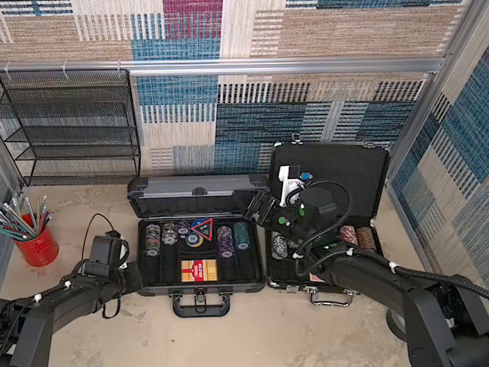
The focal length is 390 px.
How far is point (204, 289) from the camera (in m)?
0.935
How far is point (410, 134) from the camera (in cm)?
111.4
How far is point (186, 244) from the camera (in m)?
1.060
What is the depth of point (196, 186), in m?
0.858
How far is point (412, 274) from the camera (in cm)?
56.0
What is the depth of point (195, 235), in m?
1.072
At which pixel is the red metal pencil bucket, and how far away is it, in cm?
(42, 250), 97.9 cm
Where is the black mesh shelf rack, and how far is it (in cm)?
(61, 127), 112.1 cm
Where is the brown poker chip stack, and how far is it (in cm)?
(367, 246), 101.3 cm
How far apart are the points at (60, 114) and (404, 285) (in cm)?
94.1
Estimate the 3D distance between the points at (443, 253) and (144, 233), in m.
0.785
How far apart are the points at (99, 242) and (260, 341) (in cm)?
44.1
